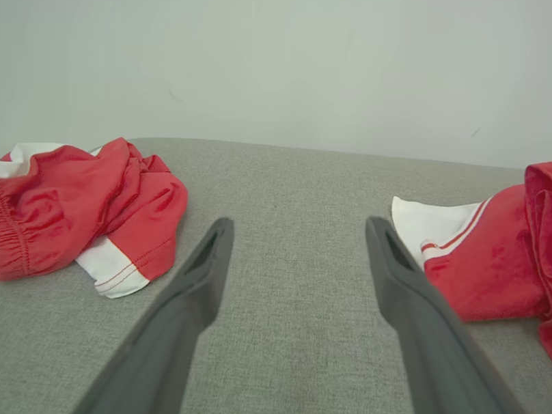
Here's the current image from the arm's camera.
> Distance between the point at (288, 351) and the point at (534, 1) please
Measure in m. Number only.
0.624
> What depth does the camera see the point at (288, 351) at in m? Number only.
0.198
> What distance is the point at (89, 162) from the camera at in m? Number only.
0.315
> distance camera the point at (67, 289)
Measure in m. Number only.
0.234
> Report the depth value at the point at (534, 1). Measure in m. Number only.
0.469
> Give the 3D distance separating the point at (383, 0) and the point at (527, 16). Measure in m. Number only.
0.230
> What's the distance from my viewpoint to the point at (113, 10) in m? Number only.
0.544
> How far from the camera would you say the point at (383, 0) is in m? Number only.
0.493
